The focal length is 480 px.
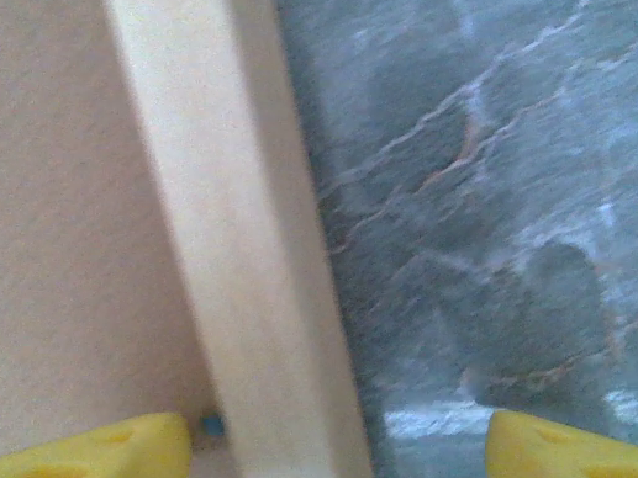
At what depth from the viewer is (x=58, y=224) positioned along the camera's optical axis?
0.373 feet

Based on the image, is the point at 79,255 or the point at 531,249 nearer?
the point at 531,249

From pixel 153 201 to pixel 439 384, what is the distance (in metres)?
0.074

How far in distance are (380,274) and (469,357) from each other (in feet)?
0.084

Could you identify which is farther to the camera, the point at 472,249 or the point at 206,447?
the point at 206,447

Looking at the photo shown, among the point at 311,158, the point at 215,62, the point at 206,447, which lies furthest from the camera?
the point at 206,447

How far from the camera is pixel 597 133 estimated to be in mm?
84

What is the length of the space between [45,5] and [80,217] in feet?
0.146

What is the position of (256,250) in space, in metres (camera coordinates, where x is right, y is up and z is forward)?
(-0.010, -0.002, 0.079)

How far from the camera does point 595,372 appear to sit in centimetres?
9.4

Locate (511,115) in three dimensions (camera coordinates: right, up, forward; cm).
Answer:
(3.5, 2.2, 8.7)

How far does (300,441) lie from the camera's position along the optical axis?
3.41 inches

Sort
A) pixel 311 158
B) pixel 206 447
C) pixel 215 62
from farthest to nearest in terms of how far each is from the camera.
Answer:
pixel 206 447
pixel 311 158
pixel 215 62

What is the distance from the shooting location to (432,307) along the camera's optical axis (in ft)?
0.322

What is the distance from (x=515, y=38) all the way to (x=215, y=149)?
2.17 inches

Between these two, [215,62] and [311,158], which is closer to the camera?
[215,62]

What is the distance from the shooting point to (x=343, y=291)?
10.2 centimetres

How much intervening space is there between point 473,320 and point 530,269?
0.015 m

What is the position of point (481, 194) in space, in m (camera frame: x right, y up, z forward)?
(0.031, 0.009, 0.091)

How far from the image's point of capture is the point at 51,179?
0.365 feet

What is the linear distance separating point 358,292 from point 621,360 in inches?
2.11

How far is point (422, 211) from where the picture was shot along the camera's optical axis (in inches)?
3.71

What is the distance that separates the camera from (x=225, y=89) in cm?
7.5
